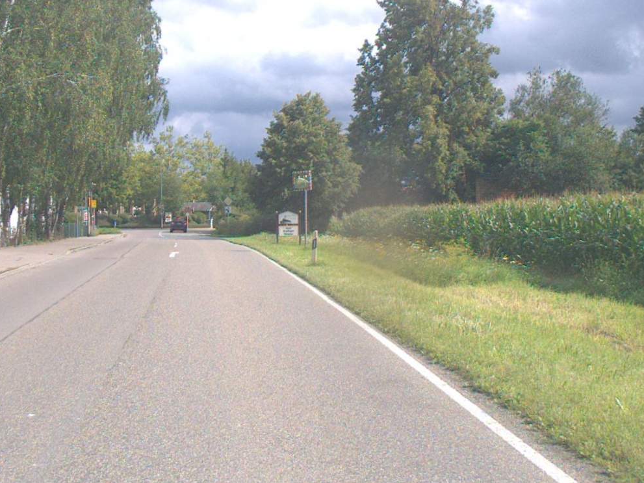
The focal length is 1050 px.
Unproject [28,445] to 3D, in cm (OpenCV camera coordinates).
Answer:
(-190, 126, 677)

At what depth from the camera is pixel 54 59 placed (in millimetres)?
37321

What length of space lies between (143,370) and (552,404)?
3.85 metres

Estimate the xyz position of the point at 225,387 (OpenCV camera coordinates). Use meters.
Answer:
(-0.82, 1.18, 8.90)

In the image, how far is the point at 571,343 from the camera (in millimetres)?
11642

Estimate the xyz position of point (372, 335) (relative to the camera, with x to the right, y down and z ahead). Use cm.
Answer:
(63, 110, 1313)

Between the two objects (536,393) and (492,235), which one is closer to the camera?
(536,393)

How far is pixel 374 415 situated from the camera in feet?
25.9

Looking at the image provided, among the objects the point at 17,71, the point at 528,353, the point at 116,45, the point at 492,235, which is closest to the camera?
the point at 528,353

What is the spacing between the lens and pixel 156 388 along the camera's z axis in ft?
29.3

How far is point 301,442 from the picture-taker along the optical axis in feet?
22.8

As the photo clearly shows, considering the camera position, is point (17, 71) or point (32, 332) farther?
point (17, 71)

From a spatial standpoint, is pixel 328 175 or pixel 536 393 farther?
pixel 328 175

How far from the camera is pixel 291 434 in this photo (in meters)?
7.28

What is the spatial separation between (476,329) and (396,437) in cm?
593

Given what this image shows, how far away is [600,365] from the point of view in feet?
33.4

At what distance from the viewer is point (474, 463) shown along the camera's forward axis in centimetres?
651

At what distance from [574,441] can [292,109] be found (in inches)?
2861

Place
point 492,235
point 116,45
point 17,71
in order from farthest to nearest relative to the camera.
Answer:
point 116,45
point 17,71
point 492,235

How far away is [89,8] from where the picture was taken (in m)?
37.5

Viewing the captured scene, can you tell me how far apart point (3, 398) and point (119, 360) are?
218 centimetres

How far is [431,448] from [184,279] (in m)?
16.8

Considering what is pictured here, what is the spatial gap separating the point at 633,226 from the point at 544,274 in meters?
3.92
